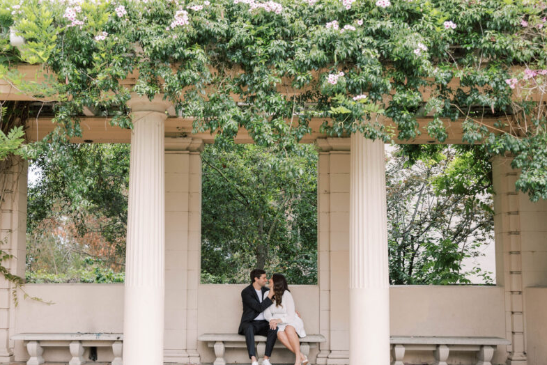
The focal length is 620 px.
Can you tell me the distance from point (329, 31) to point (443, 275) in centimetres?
676

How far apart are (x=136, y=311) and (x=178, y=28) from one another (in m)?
3.66

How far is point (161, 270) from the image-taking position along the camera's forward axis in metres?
8.25

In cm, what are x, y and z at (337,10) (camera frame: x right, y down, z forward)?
(77, -207, 751)

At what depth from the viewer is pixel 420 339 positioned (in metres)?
10.1

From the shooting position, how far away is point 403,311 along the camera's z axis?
1083 centimetres

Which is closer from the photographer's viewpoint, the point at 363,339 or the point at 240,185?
the point at 363,339

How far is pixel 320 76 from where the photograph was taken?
7.61m

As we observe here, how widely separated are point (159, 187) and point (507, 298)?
6.38 metres

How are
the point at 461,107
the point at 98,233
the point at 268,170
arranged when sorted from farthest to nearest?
the point at 98,233 → the point at 268,170 → the point at 461,107

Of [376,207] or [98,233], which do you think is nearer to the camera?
[376,207]

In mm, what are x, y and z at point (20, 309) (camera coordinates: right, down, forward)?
(-4412, 2217, 10526)

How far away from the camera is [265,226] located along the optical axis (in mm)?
14586

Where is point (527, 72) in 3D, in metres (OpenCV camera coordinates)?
(3.00, -1.30, 7.47)

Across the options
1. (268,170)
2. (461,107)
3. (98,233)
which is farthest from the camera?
(98,233)

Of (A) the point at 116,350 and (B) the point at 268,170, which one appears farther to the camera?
(B) the point at 268,170

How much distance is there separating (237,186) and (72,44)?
7.21 metres

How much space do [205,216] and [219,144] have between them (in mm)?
6878

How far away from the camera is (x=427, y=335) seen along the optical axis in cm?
1077

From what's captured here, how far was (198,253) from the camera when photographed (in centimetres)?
1076

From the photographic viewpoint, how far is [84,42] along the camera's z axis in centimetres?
745

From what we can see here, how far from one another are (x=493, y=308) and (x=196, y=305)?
5158 mm

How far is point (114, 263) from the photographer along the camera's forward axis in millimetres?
16816
